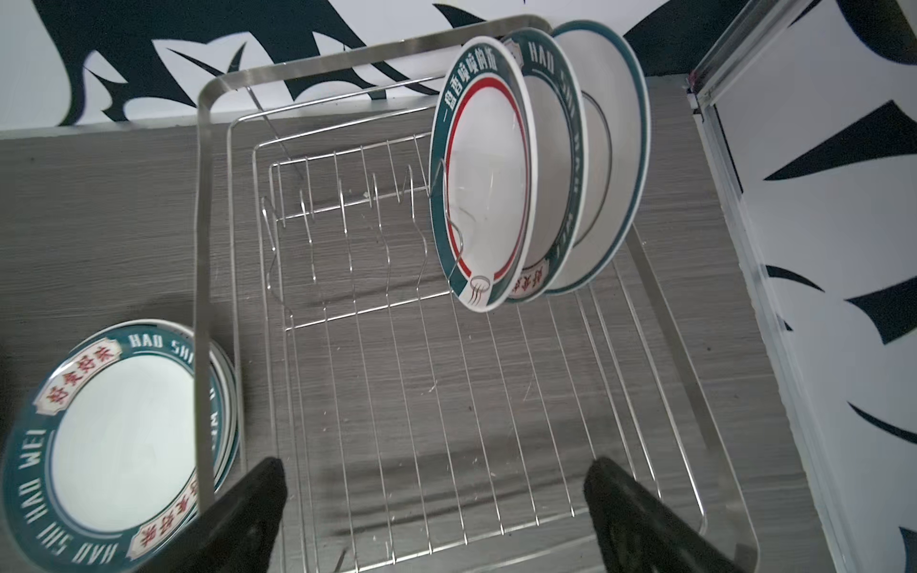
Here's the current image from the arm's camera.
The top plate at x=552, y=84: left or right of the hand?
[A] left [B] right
B
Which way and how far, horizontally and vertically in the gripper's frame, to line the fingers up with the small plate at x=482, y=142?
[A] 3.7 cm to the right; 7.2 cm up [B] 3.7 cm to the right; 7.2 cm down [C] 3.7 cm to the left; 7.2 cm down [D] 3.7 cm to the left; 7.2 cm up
A
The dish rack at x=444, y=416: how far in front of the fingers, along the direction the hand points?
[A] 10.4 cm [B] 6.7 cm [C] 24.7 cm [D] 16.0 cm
D
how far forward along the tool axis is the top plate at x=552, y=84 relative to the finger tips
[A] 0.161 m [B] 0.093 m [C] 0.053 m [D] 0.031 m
A
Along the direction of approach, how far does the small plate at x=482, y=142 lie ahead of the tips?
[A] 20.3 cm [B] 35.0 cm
A
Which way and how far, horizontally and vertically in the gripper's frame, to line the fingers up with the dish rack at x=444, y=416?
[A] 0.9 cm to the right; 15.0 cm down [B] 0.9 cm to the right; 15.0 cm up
A
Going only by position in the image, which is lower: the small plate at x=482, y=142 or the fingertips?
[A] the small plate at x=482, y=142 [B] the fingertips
B
